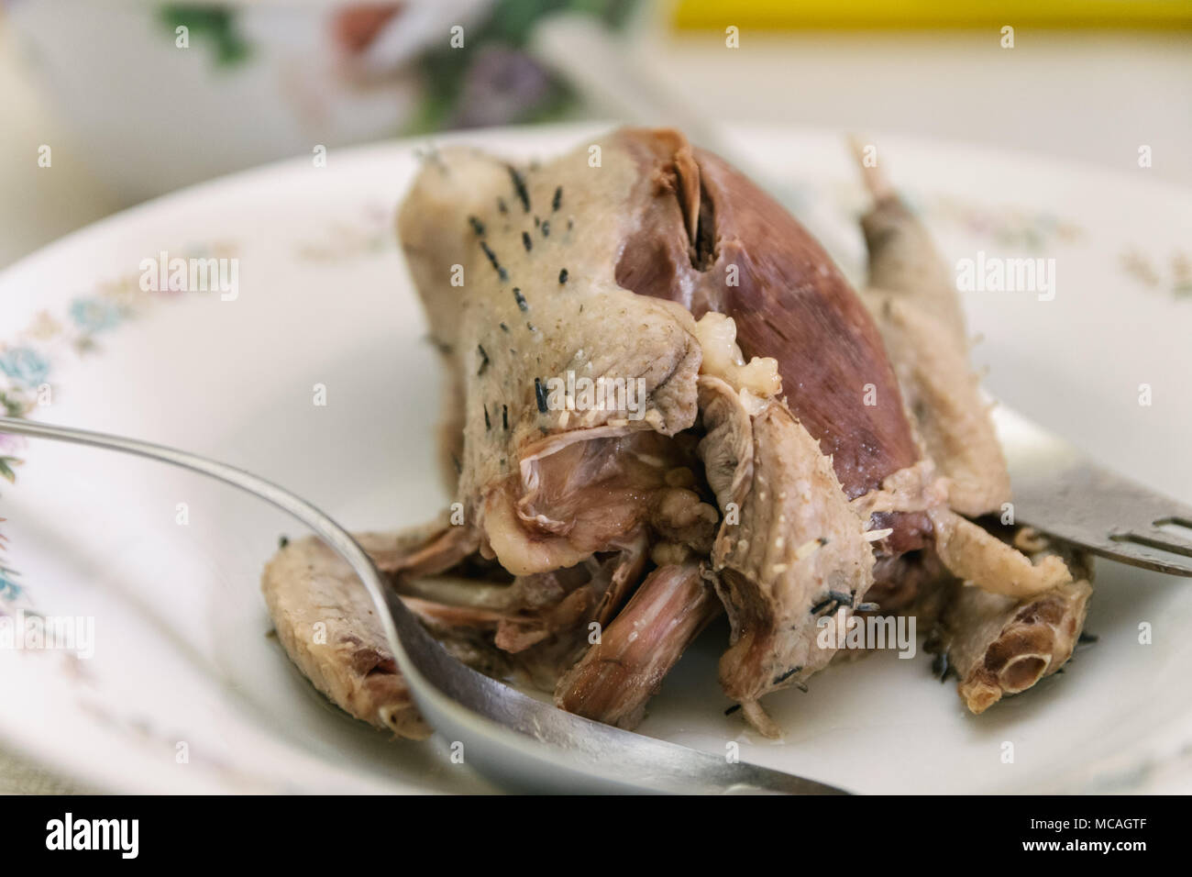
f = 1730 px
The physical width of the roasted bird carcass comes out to 10 centimeters.
